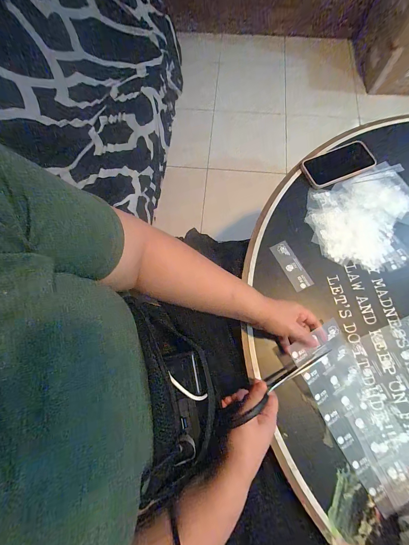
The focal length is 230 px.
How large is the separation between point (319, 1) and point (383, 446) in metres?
1.853

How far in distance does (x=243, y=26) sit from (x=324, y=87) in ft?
1.999

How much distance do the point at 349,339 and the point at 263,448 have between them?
0.237 m

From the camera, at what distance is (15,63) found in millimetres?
979

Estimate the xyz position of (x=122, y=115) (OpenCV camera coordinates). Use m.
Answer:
(-0.335, -0.642, 0.959)

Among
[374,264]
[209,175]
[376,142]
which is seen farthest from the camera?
[209,175]

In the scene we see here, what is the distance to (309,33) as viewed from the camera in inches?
51.43

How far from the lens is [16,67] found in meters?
0.981

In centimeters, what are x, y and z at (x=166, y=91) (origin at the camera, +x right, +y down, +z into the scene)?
(-18.8, -89.4, 116.0)

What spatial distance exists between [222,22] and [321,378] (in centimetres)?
194.3

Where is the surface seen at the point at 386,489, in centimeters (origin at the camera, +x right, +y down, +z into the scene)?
(27.2, 32.5, 35.2)

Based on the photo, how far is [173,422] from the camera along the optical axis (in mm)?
307

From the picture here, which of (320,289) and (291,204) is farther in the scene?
(291,204)

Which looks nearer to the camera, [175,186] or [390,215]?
[390,215]

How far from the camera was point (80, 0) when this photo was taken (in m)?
1.162

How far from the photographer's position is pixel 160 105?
1194 mm

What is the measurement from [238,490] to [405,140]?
0.741m

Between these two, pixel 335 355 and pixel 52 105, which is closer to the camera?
pixel 335 355

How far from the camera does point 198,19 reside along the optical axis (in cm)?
138.7

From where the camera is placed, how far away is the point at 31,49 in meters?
0.942

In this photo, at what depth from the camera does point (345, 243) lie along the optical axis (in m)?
0.474

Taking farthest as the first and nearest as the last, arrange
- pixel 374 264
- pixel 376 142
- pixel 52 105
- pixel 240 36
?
1. pixel 240 36
2. pixel 52 105
3. pixel 376 142
4. pixel 374 264

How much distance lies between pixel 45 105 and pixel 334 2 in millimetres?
1468
